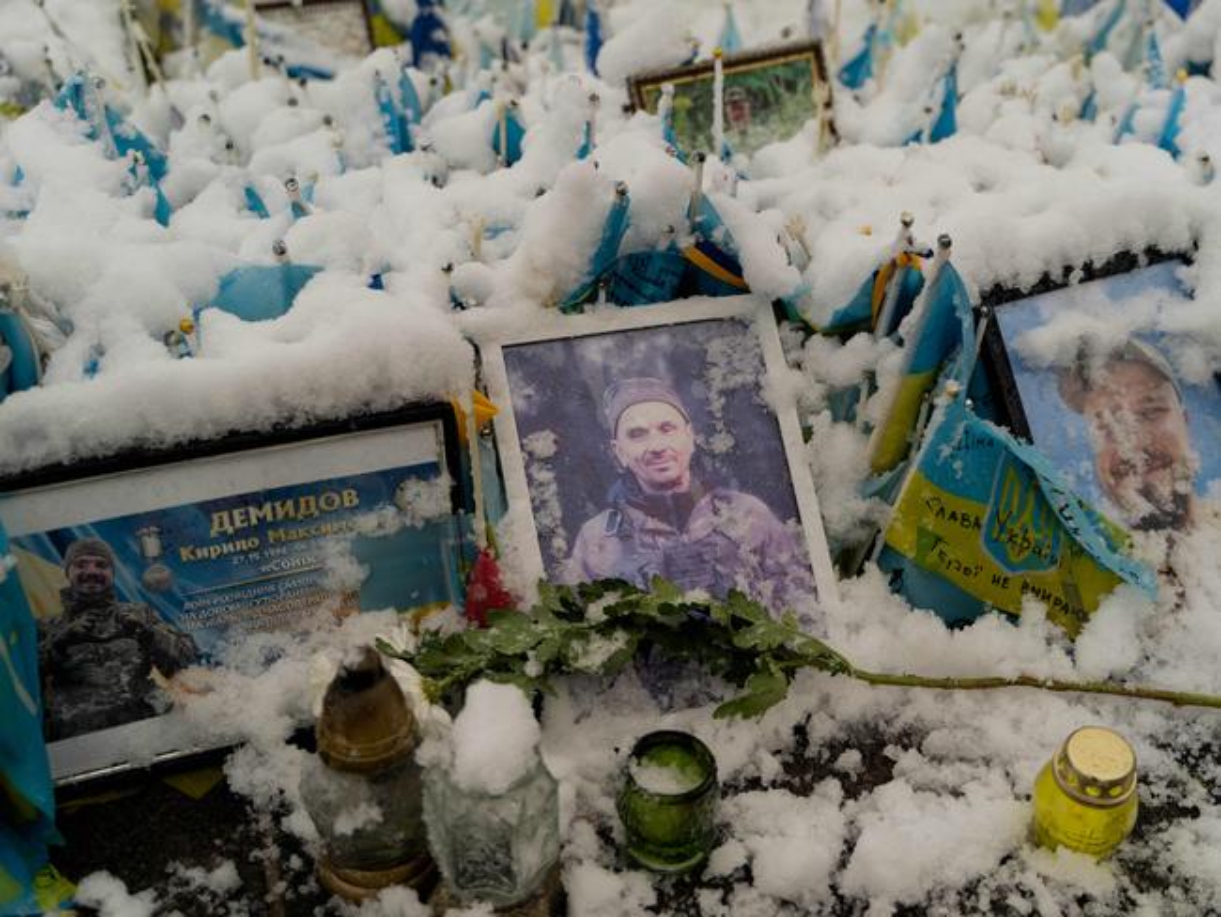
Let me know the depth of the surface at column 568, row 391. Report lengths in m. Number only.
1.27
If I'm looking through this camera, how far away is the white picture frame near column 637, row 329? Report lengths in m. Number only.
1.30
Would you say the metal candle lid near column 365, row 718 sits under 2 m away from the camera? (Y/N)
Y
How far does the camera sit from the surface at column 183, row 778? Report lengths in m. Number only.
1.19
Straight-line distance, the glass candle jar near column 367, row 786 to the framed portrait of soldier near column 662, row 451? Report lengths in m. Number only.
0.37
Which one's further back, the green candle or the framed portrait of soldier near column 662, row 451?
framed portrait of soldier
how far the metal candle lid near column 365, row 718 from the surface at column 158, row 303
Report lengths in m. Number only.
0.43
Please report how much more distance separates the camera from the surface at column 538, row 438 than from the glass candle jar near column 367, row 786. Report lengths in m. Number only.
0.22
